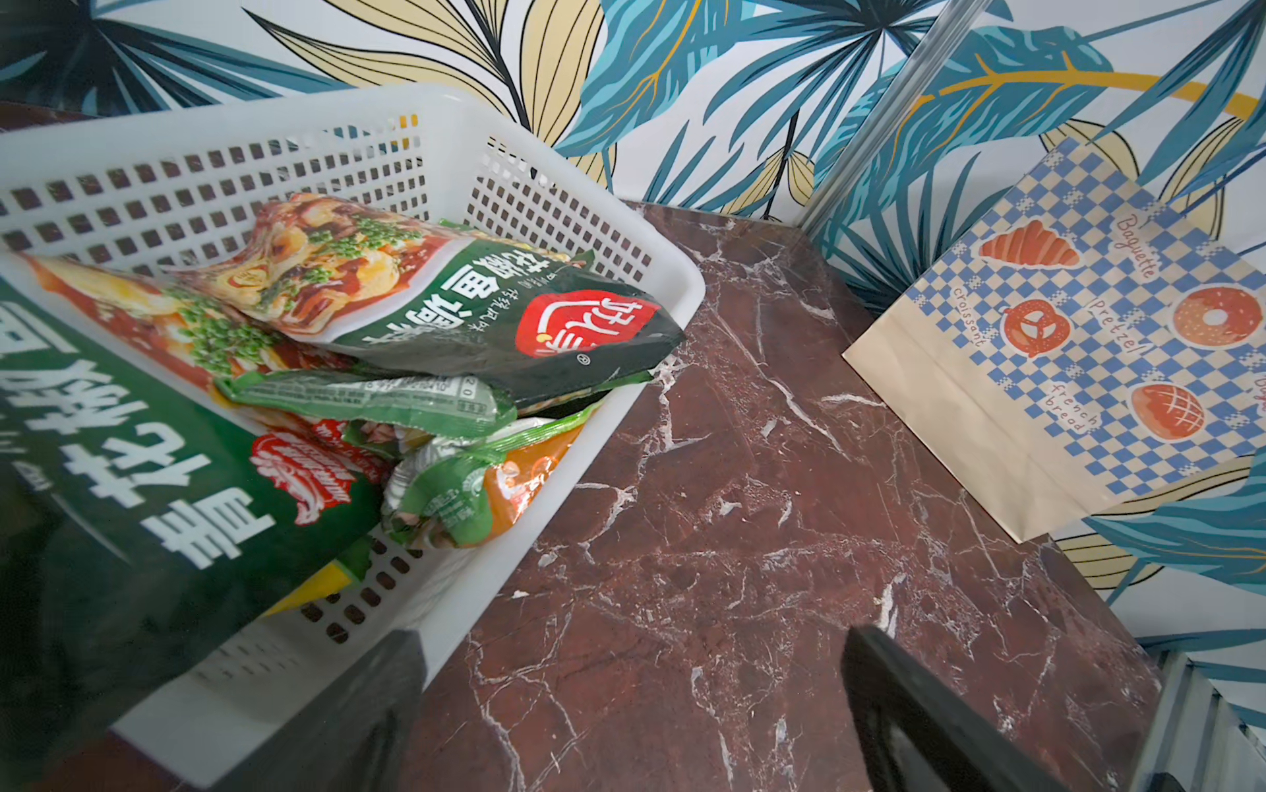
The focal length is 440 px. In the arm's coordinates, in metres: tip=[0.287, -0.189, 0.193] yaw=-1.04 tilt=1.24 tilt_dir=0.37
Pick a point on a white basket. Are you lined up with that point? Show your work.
White basket: pixel (134, 191)
Spot straight below the gripper: (475, 744)
Offset right in the image ≈ -0.221 m
Offset up in the image ≈ 0.187 m
Image right, in the arm's axes = (cos(yaw), sin(yaw)) = (cos(-1.04), sin(-1.04)) = (0.506, -0.862)
Image up, in the arm's axes = (-sin(yaw), cos(yaw)) = (0.862, 0.506)
Move = offset right × image right + offset up × image up = -0.221 × (0.506, -0.862) + 0.187 × (0.862, 0.506) = (0.049, 0.285) m
Goal = tip + move = (0.287, -0.189) + (0.049, 0.285) = (0.336, 0.096) m
Distance to move = √(0.049² + 0.285²) = 0.289 m
Lined up (within 0.02 m)? 0.289 ≥ 0.02, so no
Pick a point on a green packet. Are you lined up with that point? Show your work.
Green packet: pixel (442, 405)
Spot straight below the gripper: (475, 744)
Offset right in the image ≈ -0.055 m
Offset up in the image ≈ 0.079 m
Image right, in the arm's axes = (cos(yaw), sin(yaw)) = (cos(-1.04), sin(-1.04)) = (0.506, -0.862)
Image up, in the arm's axes = (-sin(yaw), cos(yaw)) = (0.862, 0.506)
Move = offset right × image right + offset up × image up = -0.055 × (0.506, -0.862) + 0.079 × (0.862, 0.506) = (0.040, 0.087) m
Goal = tip + move = (0.287, -0.189) + (0.040, 0.087) = (0.327, -0.102) m
Distance to move = √(0.040² + 0.087²) = 0.096 m
Lined up (within 0.02 m)? 0.096 ≥ 0.02, so no
